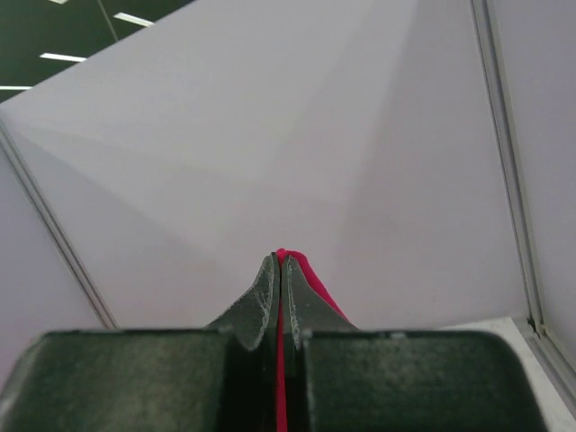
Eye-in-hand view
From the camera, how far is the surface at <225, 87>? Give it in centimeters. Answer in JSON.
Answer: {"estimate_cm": 80.8}
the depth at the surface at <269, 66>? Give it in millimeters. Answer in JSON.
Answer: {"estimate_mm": 773}
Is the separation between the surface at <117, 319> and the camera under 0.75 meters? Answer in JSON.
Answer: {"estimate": false}
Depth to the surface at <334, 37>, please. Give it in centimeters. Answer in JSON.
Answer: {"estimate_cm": 72.8}
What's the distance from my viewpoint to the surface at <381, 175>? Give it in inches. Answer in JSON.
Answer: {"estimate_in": 31.9}
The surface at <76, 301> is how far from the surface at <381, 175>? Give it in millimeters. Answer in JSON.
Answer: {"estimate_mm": 951}
